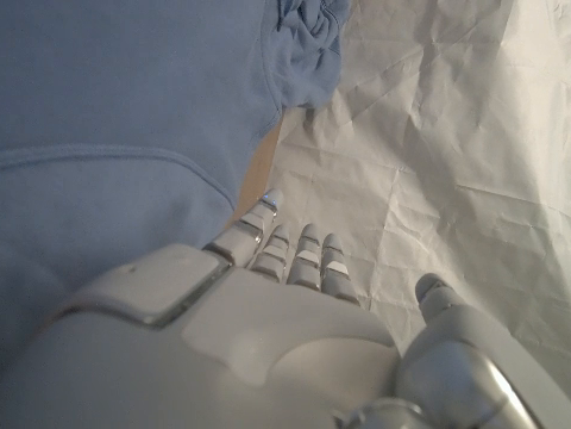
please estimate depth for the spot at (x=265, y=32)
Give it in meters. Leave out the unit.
0.29
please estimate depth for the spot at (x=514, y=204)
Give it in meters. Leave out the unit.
0.43
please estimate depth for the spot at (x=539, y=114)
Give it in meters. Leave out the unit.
0.43
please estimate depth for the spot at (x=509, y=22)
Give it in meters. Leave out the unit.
0.43
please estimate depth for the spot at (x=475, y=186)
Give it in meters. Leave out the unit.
0.45
